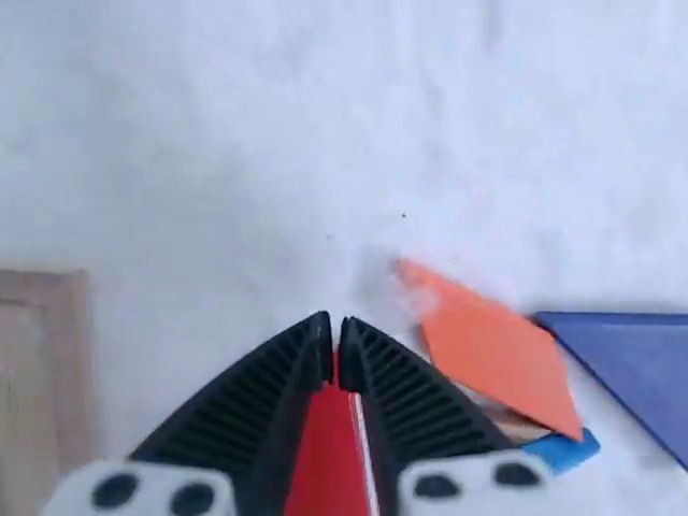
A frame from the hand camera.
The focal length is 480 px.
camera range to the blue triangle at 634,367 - 5.4 inches
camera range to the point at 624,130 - 5.1 inches
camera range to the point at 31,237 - 5.8 inches
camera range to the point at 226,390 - 3.8 inches
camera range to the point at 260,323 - 5.9 inches
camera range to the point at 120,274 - 5.8 inches
